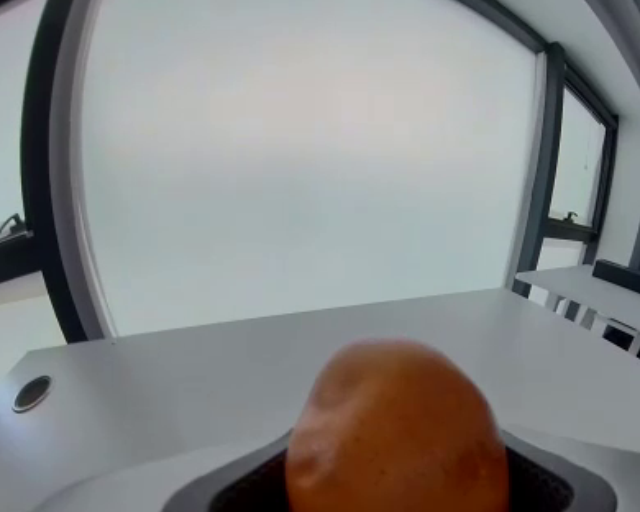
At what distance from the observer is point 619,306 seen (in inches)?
13.29

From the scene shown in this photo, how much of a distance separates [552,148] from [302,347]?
1242mm

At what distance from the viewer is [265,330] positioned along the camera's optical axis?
1.053ft

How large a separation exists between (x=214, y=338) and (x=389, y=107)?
74.6 cm

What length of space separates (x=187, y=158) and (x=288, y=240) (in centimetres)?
33.1

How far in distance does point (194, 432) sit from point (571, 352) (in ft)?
1.47

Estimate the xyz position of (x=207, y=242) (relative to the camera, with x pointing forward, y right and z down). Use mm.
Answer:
(672, -295, -42)

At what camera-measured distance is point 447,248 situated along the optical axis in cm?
86.1

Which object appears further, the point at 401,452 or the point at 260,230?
the point at 260,230

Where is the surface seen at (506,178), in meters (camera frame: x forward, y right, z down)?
(0.853, 0.747, -0.369)

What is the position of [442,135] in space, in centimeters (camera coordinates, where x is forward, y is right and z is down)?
(75.0, 38.1, -42.5)

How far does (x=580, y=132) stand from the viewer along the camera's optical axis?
842 millimetres

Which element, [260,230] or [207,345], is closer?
[207,345]

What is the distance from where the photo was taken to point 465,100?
0.73m

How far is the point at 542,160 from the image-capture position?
796mm

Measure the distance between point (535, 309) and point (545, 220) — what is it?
85.6 centimetres

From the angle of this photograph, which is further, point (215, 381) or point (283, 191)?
point (283, 191)

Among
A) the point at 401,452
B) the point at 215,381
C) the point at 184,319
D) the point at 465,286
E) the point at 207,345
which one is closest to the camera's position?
the point at 401,452

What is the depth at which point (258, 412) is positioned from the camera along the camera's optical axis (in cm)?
19.2

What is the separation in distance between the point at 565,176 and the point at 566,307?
1080 mm

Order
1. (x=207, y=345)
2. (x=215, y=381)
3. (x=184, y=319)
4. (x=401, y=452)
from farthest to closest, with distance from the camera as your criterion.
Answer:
(x=184, y=319) → (x=207, y=345) → (x=215, y=381) → (x=401, y=452)

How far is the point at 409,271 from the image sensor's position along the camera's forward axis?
84.3cm

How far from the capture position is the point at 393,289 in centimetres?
84.5
